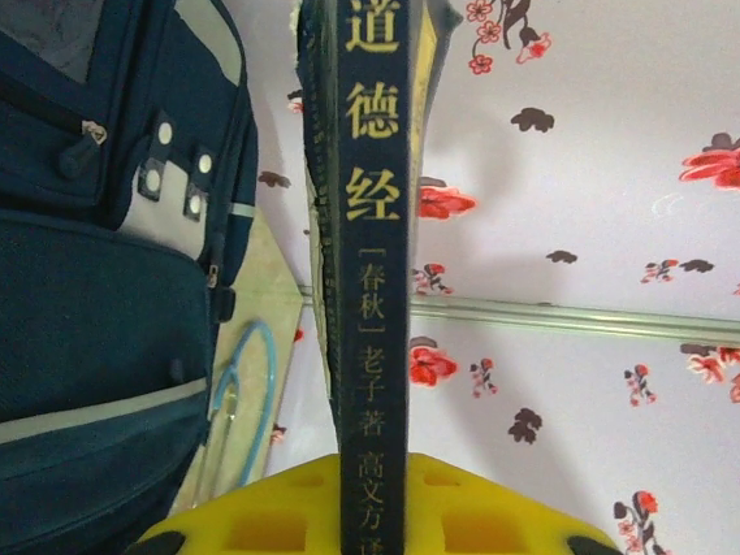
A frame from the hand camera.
- How far does the dark blue book @ [373, 226] lie from the point of view of this shot (cm)? Just the number.
= 5.6
- How far does the point at [250, 404] lie from the point of view of this shot (cm)? Just the number.
= 68.7
- How far does the point at [613, 294] lie from the point of view of this shot (cm)? Just the number.
= 79.9
- How far does the point at [600, 211] lie from the point of view of this shot (cm)? Just the number.
= 62.4
- How far does the point at [39, 66] lie from the point of view of this shot (cm)? Just the number.
= 24.7
- How far does the point at [125, 129] lie from the point of view of this shot (cm)? Just the number.
= 30.6
- Is the point at [429, 460] at a shallower depth than the point at [284, 359]?
= Yes.
- distance the dark blue book @ [373, 226] and the point at [284, 359]
I need it in cm. Just the number.
= 78.8
